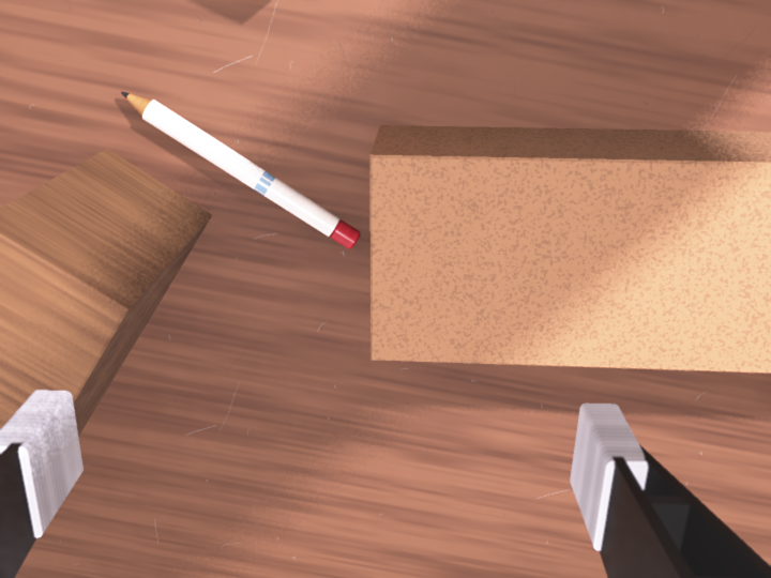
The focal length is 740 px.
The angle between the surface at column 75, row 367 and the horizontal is 0 deg.
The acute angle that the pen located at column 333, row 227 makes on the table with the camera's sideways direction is 33 deg.
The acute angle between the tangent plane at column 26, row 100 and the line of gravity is 90 deg.
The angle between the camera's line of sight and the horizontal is 66 deg.
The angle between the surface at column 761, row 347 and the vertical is 90 deg.
